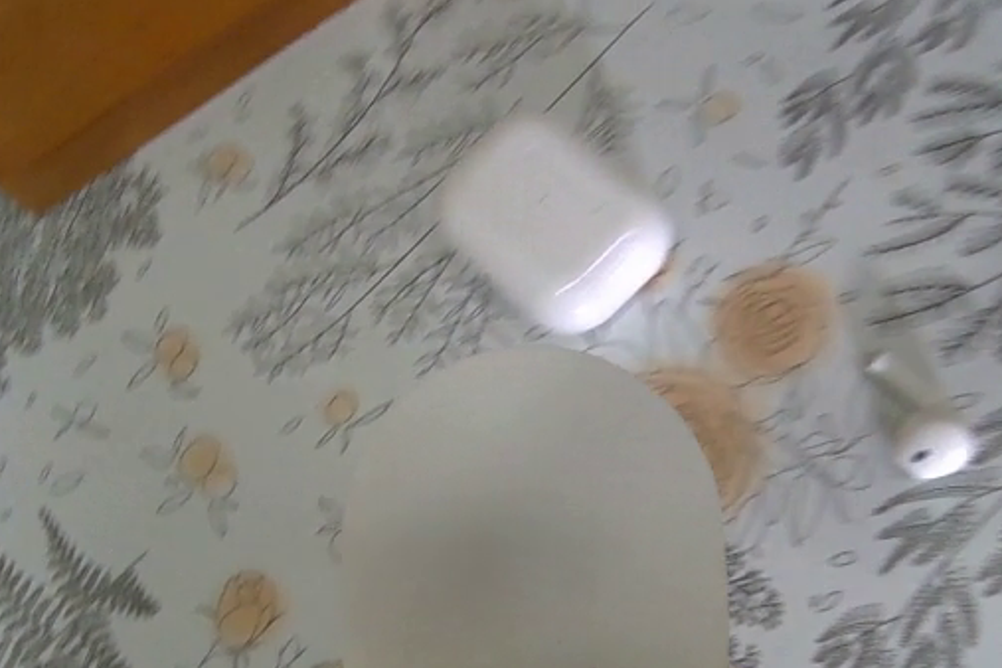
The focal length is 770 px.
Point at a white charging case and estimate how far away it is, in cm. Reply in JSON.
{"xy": [560, 234], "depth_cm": 18.8}
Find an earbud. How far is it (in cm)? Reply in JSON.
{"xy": [933, 443], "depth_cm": 17.1}
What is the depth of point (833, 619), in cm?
17.5
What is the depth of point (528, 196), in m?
0.192
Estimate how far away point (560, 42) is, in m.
0.227
